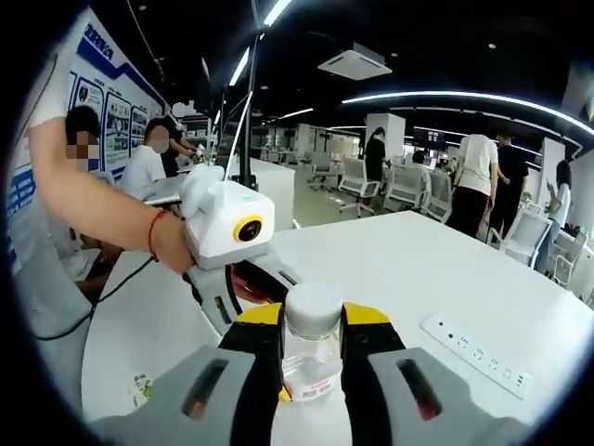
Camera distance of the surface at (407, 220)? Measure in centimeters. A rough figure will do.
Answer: 76 centimeters
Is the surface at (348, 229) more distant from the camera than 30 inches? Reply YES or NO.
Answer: NO
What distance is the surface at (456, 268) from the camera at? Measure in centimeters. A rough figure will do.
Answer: 41 centimeters
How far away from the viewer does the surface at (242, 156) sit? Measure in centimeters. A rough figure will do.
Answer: 57 centimeters
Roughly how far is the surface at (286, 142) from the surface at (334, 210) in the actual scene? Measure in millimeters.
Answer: 2974 millimeters
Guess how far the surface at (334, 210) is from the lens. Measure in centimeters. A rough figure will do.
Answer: 320 centimeters
